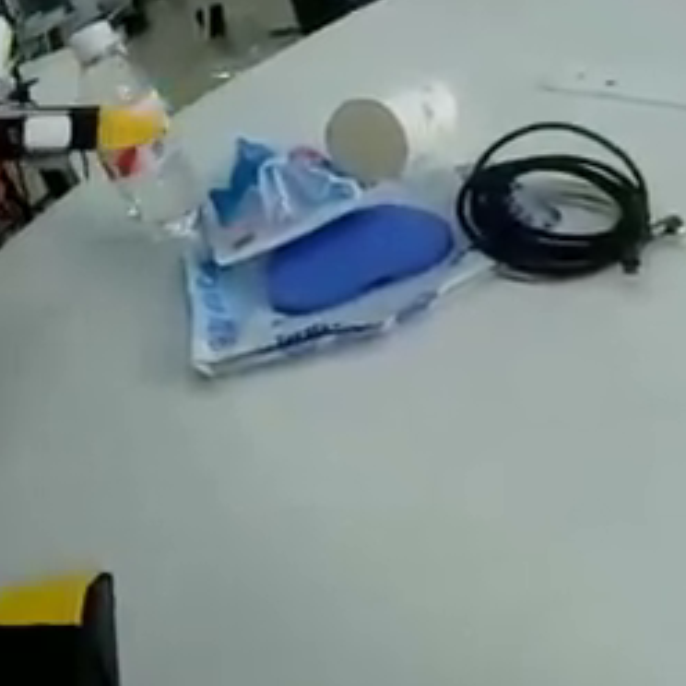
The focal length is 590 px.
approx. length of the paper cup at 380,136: 9.0 cm
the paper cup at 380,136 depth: 37.0 cm
